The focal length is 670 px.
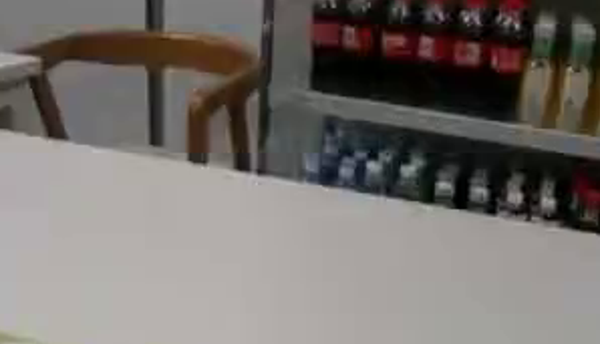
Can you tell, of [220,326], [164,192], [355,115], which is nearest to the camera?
[220,326]

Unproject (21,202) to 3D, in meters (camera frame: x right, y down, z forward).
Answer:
(-0.228, 0.027, 0.579)

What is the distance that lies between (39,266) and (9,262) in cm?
2.2

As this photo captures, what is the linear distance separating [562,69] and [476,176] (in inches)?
11.87

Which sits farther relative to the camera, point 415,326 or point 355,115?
point 355,115

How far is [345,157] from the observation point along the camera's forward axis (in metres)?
1.522

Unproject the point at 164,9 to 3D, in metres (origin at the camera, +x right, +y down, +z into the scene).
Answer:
(-0.401, -0.484, 2.137)

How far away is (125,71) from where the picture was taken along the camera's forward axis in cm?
222.5

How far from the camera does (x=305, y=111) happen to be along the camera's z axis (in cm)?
140.6

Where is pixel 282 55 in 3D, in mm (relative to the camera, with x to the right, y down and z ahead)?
(-29, -228, 1372)

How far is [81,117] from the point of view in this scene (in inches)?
91.79

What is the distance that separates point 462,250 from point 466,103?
2.786 feet

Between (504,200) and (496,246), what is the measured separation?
2.762 feet

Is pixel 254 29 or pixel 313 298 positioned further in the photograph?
pixel 254 29

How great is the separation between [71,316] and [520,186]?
1.155 meters

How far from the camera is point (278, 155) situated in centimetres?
142.0

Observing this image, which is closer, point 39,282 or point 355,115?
point 39,282

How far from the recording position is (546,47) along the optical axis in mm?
1247

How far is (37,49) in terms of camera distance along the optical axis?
1.676 meters

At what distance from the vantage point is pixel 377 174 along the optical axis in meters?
1.398

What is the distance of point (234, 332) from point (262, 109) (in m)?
0.966

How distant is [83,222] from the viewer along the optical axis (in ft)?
1.798

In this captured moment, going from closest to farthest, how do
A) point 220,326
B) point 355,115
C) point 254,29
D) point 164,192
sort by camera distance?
1. point 220,326
2. point 164,192
3. point 355,115
4. point 254,29
